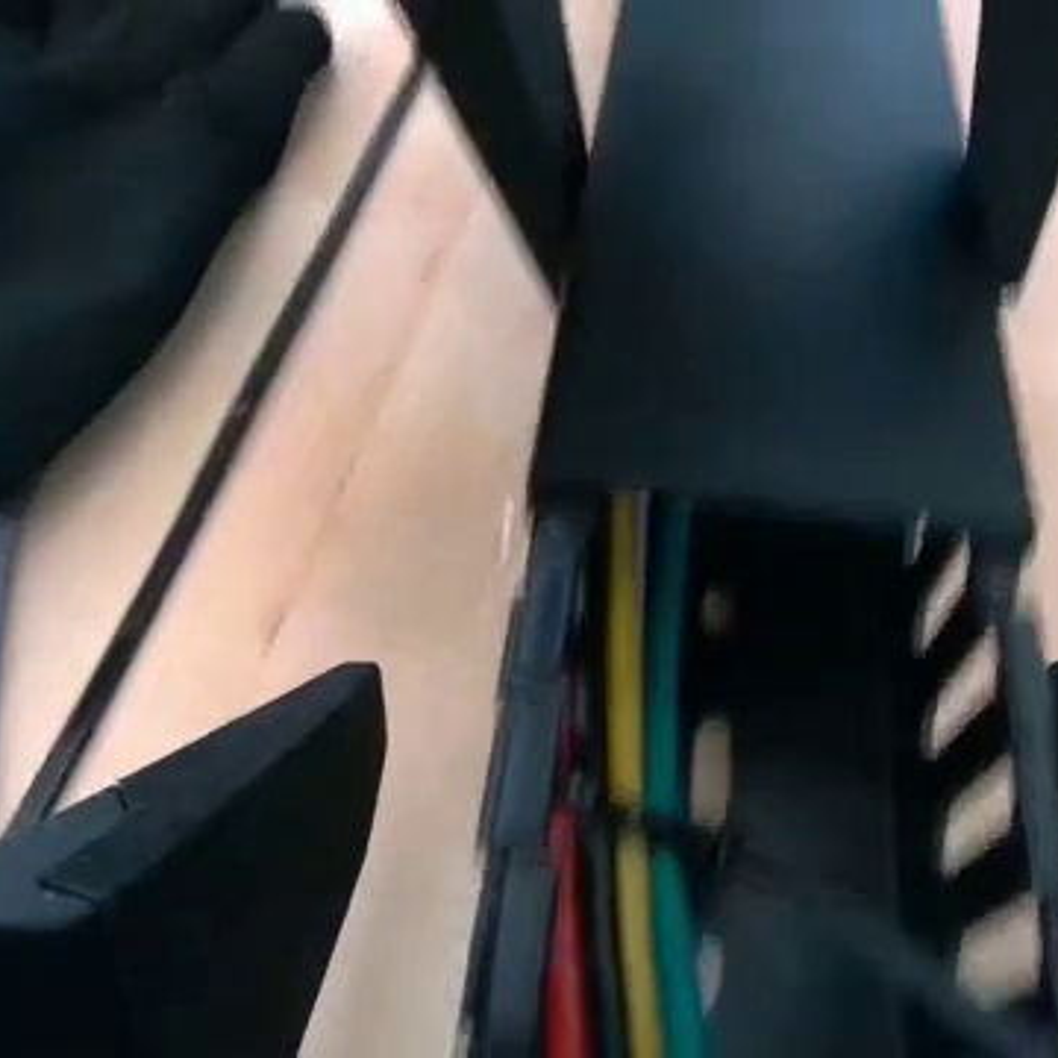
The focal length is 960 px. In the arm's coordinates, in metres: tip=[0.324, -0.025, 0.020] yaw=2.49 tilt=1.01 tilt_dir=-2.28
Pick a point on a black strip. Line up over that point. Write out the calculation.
Black strip: pixel (133, 630)
Spot straight below the gripper: (728, 705)
Gap right in the picture: about -0.081 m
Gap up in the picture: about 0.020 m
Picture right, in the arm's axes = (cos(yaw), sin(yaw)) = (cos(2.49), sin(2.49)) = (-0.795, 0.606)
Picture up, in the arm's axes = (-sin(yaw), cos(yaw)) = (-0.606, -0.795)
Move = gap right * picture right + gap up * picture up = -0.081 * (-0.795, 0.606) + 0.020 * (-0.606, -0.795) = (0.052, -0.065) m
Goal = tip + move = (0.324, -0.025) + (0.052, -0.065) = (0.376, -0.090) m
Distance to move = sqrt(0.052^2 + (-0.065)^2) = 0.083 m
Lined up before moving (within 0.02 m)? 0.083 >= 0.02, so no
